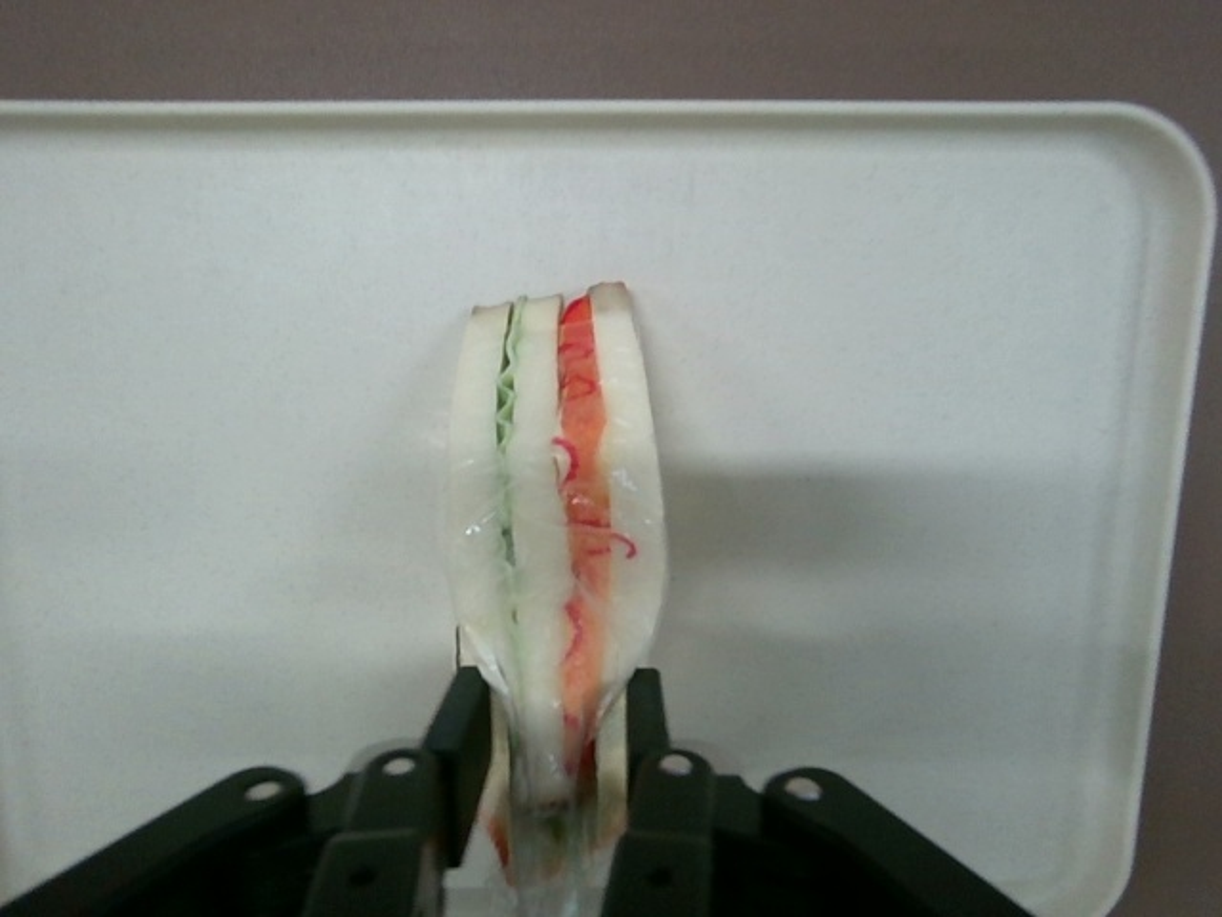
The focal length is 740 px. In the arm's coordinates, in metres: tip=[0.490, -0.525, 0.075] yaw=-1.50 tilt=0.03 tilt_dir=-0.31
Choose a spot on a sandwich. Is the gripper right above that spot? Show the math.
Sandwich: at (554, 554)
Where the gripper would land: (561, 705)
Error right in the image ≈ -0.001 m
Error up in the image ≈ 0.034 m
Image right, in the arm's axes = (cos(yaw), sin(yaw)) = (cos(-1.50), sin(-1.50)) = (0.071, -0.997)
Image up, in the arm's axes = (-sin(yaw), cos(yaw)) = (0.997, 0.071)
Move = error right × image right + error up × image up = -0.001 × (0.071, -0.997) + 0.034 × (0.997, 0.071) = (0.034, 0.003) m
New position = tip + move = (0.490, -0.525) + (0.034, 0.003) = (0.524, -0.522) m
Length of the move = √(0.034² + 0.003²) = 0.034 m
Lined up (within 0.02 m)? 0.034 ≥ 0.02, so no
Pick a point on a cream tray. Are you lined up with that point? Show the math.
Cream tray: at (917, 289)
Where the gripper would land: (561, 705)
Error right in the image ≈ 0.104 m
Error up in the image ≈ 0.095 m
Image right, in the arm's axes = (cos(yaw), sin(yaw)) = (cos(-1.50), sin(-1.50)) = (0.071, -0.997)
Image up, in the arm's axes = (-sin(yaw), cos(yaw)) = (0.997, 0.071)
Move = error right × image right + error up × image up = 0.104 × (0.071, -0.997) + 0.095 × (0.997, 0.071) = (0.102, -0.097) m
New position = tip + move = (0.490, -0.525) + (0.102, -0.097) = (0.592, -0.622) m
Length of the move = √(0.102² + (-0.097)²) = 0.141 m
Lined up (within 0.02 m)? 0.141 ≥ 0.02, so no
